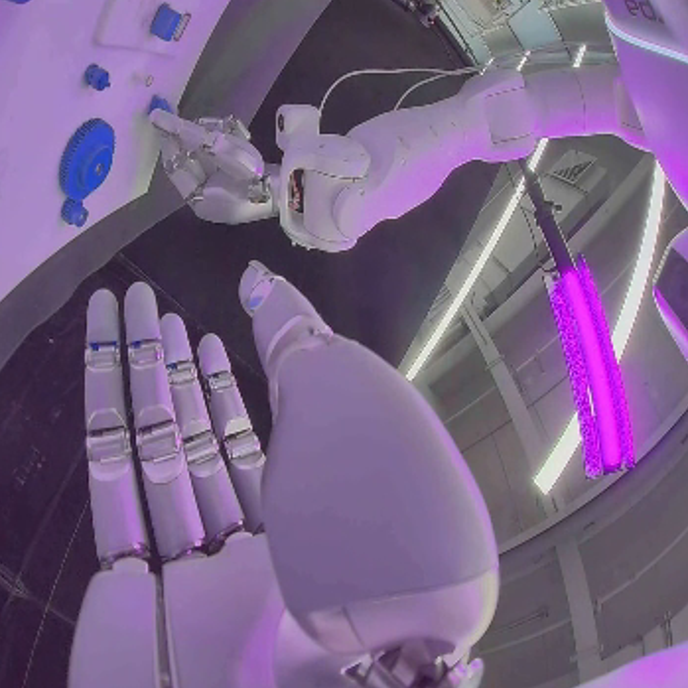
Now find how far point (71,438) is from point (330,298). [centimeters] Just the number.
108
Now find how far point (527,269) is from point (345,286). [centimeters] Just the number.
268
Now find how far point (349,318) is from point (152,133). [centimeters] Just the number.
109
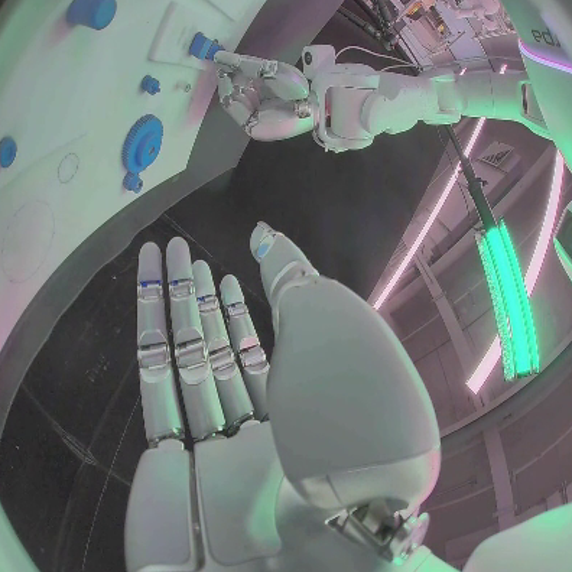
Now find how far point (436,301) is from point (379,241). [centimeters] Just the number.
150
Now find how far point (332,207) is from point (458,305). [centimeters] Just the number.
231
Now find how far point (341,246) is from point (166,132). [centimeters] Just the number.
115
